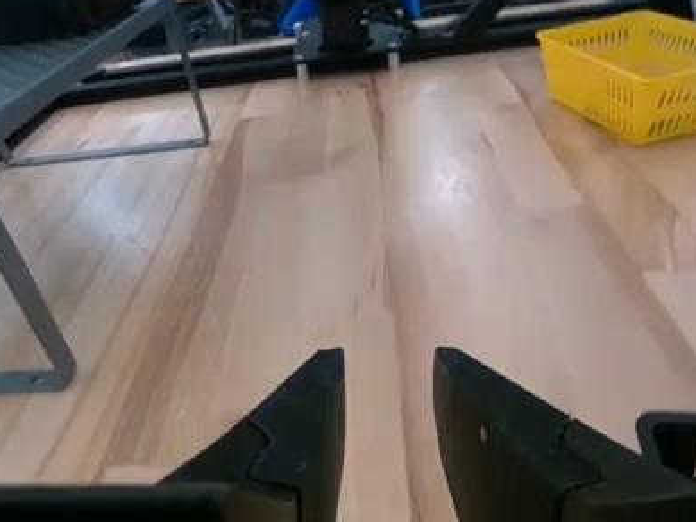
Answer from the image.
depth from camera for the spot at [408, 102]
[A] 116.9 cm
[B] 57.6 cm
[C] 28.3 cm
[D] 237.6 cm
B
How far is the spot at [204, 213] from me, looking through this camera?
[A] 44.3 cm
[B] 77.1 cm
A
Find the distance between the spot at [528, 106] and the camera.
[A] 100.2 cm
[B] 53.3 cm
B
